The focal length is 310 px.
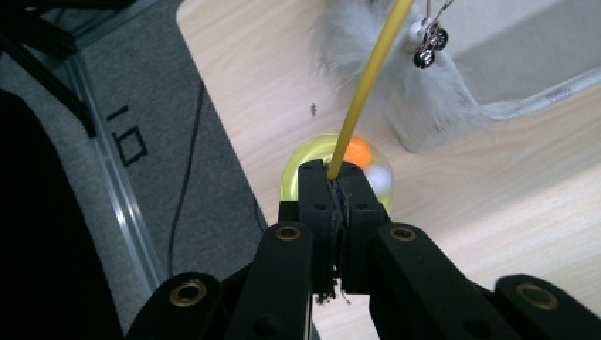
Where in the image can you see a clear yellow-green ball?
(291,176)

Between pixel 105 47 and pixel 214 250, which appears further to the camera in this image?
pixel 105 47

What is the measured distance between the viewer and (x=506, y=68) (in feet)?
1.104

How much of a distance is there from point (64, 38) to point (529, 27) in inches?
58.26

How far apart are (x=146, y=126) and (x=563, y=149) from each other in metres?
1.191

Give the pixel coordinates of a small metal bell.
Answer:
(431,41)

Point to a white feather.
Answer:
[396,85]

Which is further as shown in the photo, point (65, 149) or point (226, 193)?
point (65, 149)

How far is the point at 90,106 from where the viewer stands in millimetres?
1190

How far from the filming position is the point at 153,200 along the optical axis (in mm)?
1123

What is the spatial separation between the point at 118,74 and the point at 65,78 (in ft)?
0.746

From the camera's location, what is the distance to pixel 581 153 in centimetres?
32.6

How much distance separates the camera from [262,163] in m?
0.389

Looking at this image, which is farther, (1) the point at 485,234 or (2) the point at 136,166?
(2) the point at 136,166

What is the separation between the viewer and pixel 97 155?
3.856 ft

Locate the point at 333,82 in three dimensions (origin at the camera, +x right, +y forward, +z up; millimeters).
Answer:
(41, 379, 108)

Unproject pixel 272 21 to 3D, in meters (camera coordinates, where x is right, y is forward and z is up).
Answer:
(-0.036, 0.396, 0.192)

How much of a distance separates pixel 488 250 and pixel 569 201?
97mm

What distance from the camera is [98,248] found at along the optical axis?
1145 mm

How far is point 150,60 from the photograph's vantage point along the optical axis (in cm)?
115.3
